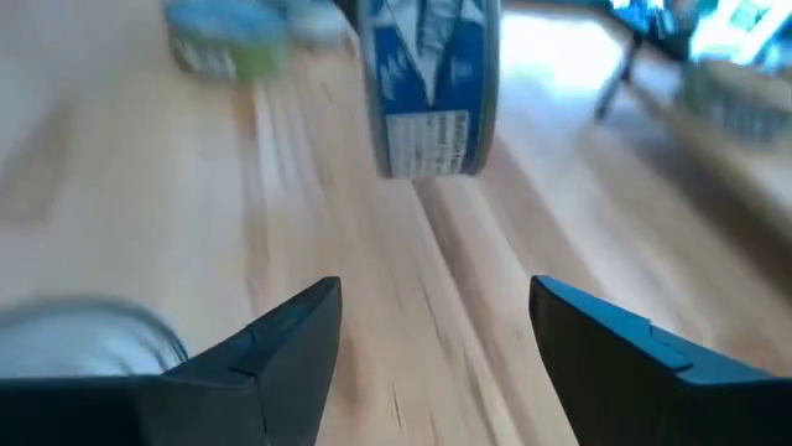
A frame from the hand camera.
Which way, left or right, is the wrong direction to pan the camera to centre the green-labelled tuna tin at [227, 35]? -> right
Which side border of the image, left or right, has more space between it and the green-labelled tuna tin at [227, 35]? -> right
